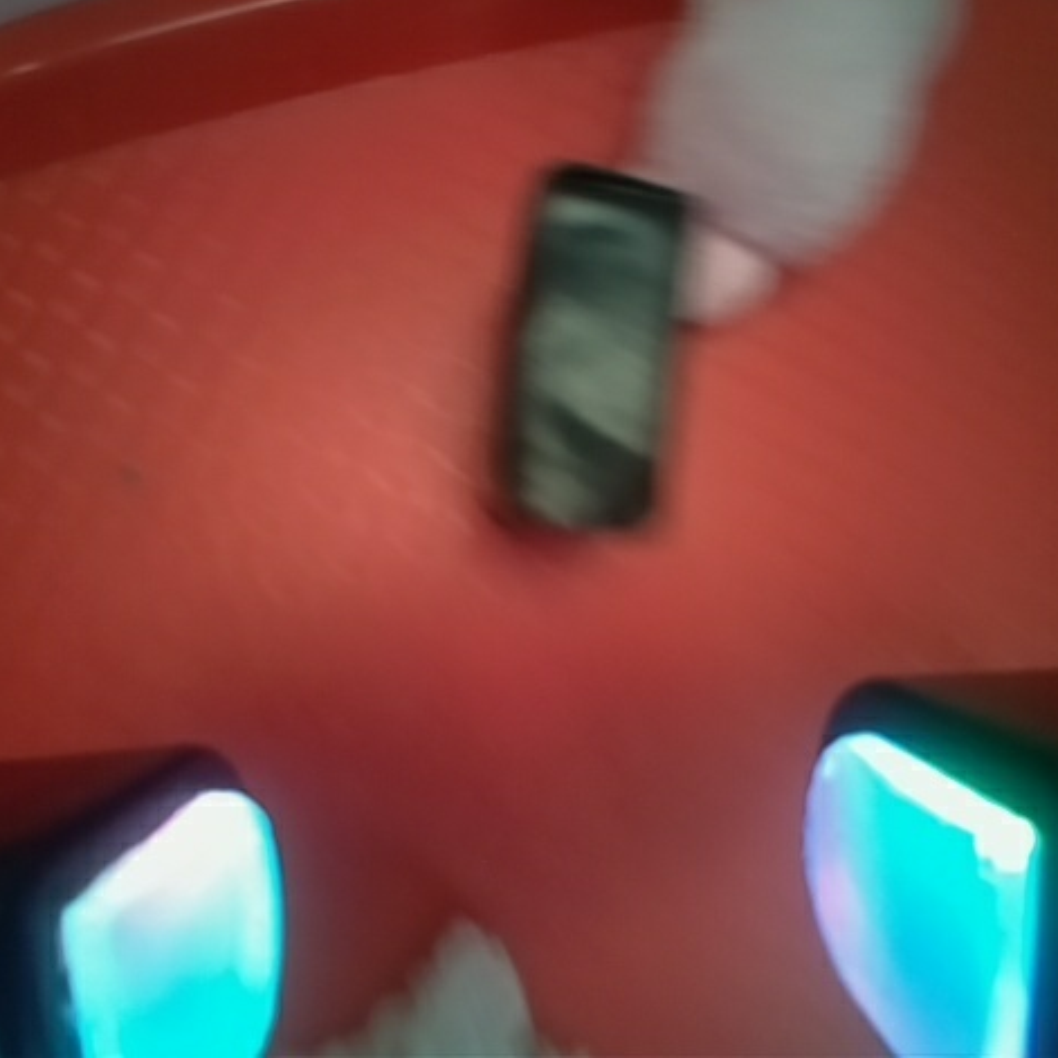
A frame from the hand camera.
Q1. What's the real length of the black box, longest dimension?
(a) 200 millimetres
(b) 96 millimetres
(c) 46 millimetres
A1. (c)

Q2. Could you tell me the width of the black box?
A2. 20 millimetres

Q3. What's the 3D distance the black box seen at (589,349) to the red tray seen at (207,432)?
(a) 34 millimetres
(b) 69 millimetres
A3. (b)

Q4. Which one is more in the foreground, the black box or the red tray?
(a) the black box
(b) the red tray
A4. (a)

